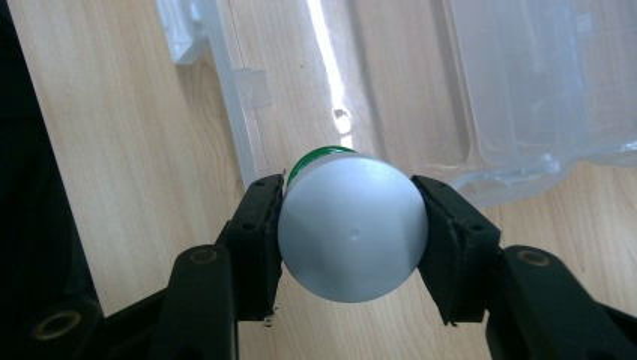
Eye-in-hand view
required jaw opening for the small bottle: 39 mm
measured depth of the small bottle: 83 mm
